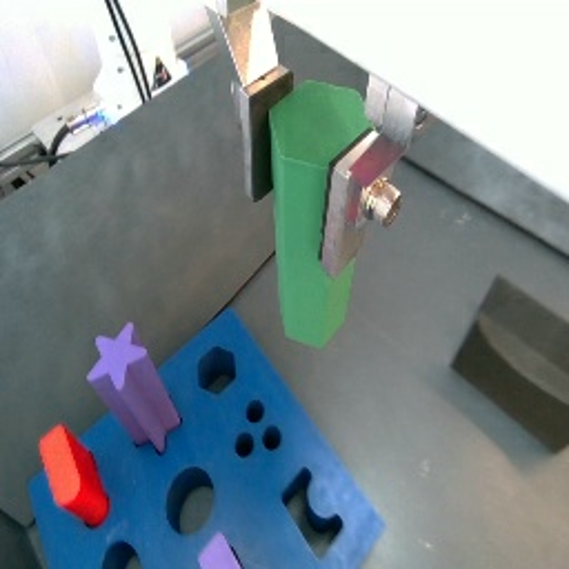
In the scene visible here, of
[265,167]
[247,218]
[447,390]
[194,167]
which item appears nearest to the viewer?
[265,167]

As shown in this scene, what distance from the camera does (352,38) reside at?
8.0 centimetres

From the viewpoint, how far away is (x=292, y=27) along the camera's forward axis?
500mm

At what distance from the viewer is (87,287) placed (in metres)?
0.369

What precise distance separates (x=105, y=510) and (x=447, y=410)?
0.355 meters

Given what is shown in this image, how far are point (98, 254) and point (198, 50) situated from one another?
0.672 meters

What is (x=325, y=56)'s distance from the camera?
0.539 m

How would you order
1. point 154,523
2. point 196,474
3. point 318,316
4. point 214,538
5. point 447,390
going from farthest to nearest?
point 447,390
point 196,474
point 154,523
point 214,538
point 318,316

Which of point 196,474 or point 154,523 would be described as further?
point 196,474

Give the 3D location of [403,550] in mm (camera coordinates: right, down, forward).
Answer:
(119, 187, 326)

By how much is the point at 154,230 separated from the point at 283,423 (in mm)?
223

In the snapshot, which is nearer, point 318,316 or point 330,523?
point 318,316

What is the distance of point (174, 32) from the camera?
2.813 feet

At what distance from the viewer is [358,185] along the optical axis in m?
0.108

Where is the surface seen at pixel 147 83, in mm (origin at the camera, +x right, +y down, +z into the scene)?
(-191, -225, 509)

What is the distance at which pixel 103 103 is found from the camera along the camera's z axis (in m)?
0.547

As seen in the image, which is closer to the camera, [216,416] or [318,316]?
[318,316]

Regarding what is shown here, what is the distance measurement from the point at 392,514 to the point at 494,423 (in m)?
0.143

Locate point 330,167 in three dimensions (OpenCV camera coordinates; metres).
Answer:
(0.018, -0.030, 0.118)

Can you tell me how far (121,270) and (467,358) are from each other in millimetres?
395

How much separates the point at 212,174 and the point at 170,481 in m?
0.274

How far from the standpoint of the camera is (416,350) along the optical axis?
1.396 feet

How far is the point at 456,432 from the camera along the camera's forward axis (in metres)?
0.377
